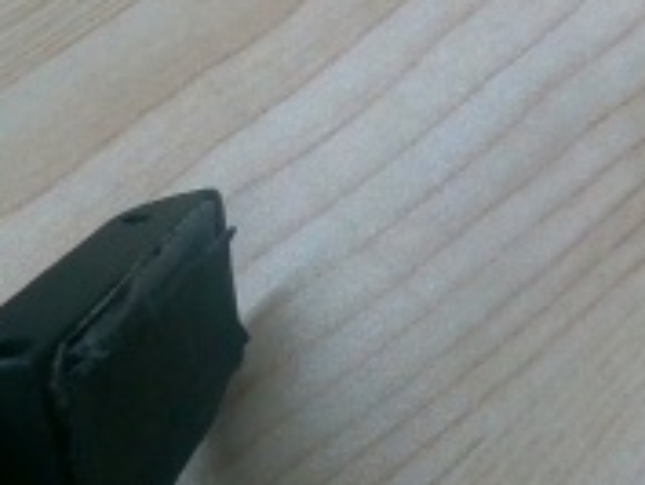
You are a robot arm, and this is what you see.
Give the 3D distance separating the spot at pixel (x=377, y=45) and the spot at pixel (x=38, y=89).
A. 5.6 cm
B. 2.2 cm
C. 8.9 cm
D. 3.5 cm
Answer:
A
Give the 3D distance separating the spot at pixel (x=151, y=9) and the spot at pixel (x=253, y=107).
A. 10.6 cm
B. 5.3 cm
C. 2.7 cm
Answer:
C
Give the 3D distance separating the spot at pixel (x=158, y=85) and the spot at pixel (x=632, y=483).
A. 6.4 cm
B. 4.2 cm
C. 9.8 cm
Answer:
C
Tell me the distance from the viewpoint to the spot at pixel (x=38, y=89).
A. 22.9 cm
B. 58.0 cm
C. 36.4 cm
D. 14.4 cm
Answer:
D
